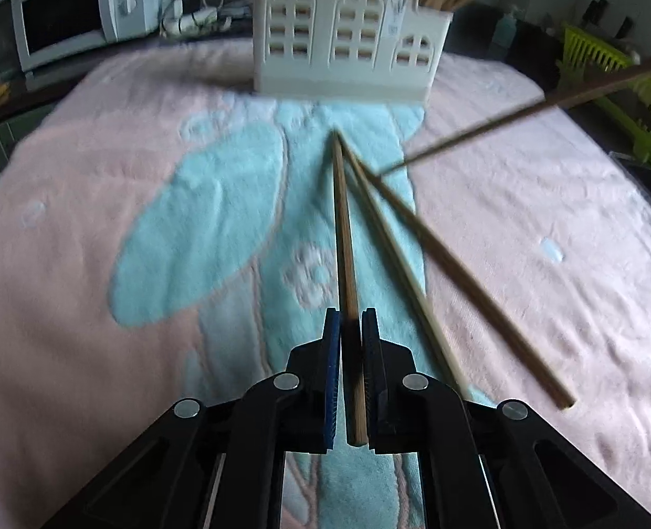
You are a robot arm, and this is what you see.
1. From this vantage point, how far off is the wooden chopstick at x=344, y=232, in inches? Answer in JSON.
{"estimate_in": 7}
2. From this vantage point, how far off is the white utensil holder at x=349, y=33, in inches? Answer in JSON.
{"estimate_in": 9}
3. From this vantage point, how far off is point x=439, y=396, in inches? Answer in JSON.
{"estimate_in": 3}
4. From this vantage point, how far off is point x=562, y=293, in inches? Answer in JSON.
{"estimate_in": 7}
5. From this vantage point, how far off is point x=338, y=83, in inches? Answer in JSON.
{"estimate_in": 11}
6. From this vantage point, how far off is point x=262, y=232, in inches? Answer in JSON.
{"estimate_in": 7}
